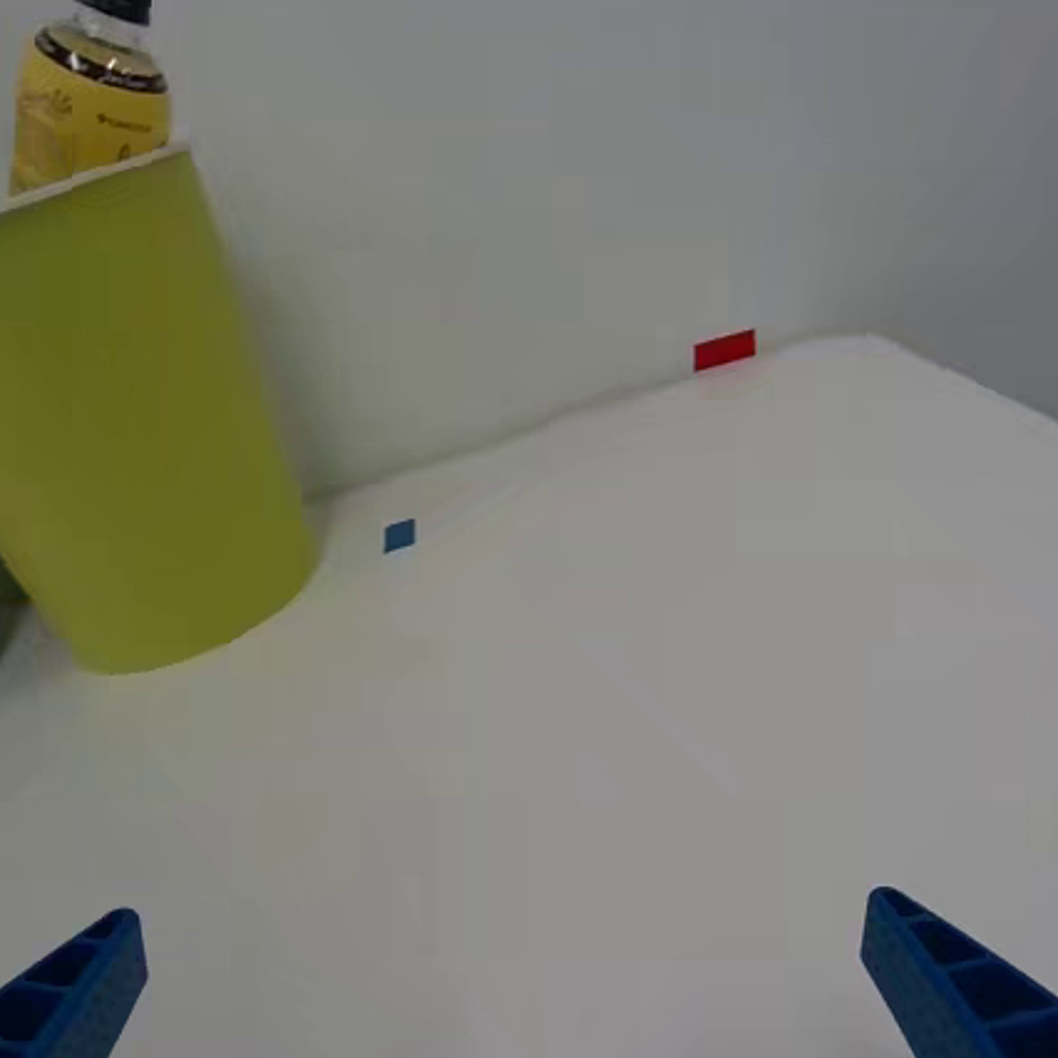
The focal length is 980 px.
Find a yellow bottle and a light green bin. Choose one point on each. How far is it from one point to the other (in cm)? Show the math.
Yellow bottle: pixel (88, 80), depth ≈ 41.3 cm
Light green bin: pixel (122, 458), depth ≈ 47.0 cm
Difference in the image plane ≈ 15.2 cm
Depth difference = 47.0 − 41.3 = 5.7 cm
Total distance = √(difference in the image plane² + depth difference²) = √(15.2² + 5.7²) = 16.2 cm
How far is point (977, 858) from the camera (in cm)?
27.0
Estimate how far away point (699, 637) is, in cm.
40.1
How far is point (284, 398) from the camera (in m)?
0.64
